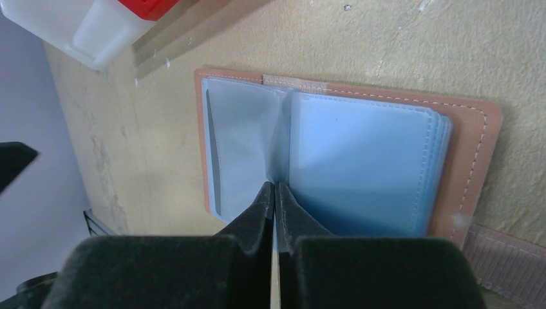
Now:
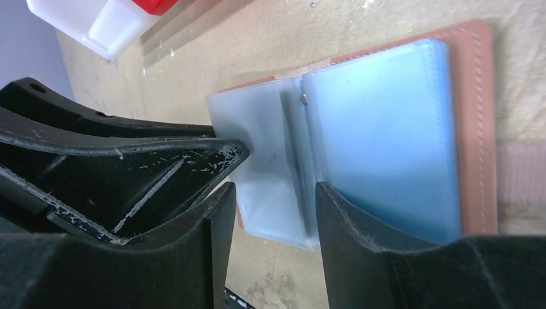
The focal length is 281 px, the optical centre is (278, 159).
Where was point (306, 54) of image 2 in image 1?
[336, 67]
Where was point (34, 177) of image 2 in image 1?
moved
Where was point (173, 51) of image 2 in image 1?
[169, 62]
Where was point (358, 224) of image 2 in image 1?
on the gripper
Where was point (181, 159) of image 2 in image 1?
moved
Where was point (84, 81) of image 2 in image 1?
[72, 91]
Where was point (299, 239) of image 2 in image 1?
hidden
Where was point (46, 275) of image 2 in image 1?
on the gripper
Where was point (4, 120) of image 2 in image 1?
out of view
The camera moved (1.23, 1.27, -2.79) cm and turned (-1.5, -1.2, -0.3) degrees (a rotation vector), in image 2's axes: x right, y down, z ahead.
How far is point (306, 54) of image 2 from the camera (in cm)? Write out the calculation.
Match in image 1: (336, 67)
Lens distortion: small
Corrected for the turn = (336, 67) rotated by (1.5, 1.2, 0.3) degrees = (343, 59)
Parallax in x = 343 − 306 = 37 px
Pixels from centre = 343 − 278 = 65 px
Depth = (focal length × move right − pixels from centre × move ahead) ÷ parallax = (281 × 1.23 − 65 × (-2.79)) ÷ 37 = (345.63 − (-181.35)) ÷ 37 = 526.98 ÷ 37 = 14.2 cm
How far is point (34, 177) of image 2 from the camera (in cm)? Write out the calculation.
Match in image 1: it moved, so can't triangulate
Depth ≈ 11.9 cm
